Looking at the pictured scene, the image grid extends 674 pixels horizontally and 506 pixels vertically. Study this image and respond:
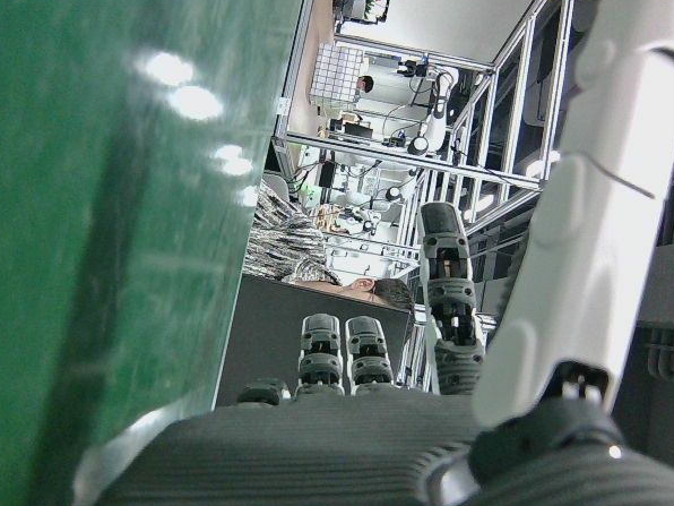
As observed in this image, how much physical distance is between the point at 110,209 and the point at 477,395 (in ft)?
0.317

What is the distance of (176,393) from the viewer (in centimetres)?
18.9

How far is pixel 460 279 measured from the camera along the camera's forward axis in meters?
0.224

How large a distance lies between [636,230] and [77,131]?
12.1cm

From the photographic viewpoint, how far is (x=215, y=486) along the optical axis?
3.86 inches

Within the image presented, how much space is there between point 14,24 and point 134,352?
8.6 cm

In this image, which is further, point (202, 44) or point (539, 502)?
point (202, 44)

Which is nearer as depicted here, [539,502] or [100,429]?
[539,502]

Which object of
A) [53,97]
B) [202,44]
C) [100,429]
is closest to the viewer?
[53,97]

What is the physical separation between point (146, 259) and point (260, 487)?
0.075 m

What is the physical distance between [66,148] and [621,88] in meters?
0.137

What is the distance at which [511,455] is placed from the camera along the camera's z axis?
0.099m

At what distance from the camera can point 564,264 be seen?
0.335 ft

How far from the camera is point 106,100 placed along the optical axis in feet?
0.410

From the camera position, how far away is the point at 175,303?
0.573 ft

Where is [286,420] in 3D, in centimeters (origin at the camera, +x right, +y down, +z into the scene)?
(-1.1, 3.8, 11.8)

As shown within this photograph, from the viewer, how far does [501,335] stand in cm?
10.8

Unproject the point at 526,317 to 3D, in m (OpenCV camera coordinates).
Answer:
(0.038, 0.013, 0.104)

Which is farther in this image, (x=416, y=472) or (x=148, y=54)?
(x=148, y=54)

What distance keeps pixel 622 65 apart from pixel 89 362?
0.158 metres

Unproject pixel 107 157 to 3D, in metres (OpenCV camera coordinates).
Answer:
(-0.055, -0.023, 0.127)

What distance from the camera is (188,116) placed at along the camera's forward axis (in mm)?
159

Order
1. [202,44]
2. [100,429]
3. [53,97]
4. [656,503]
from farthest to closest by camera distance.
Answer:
[202,44]
[100,429]
[53,97]
[656,503]
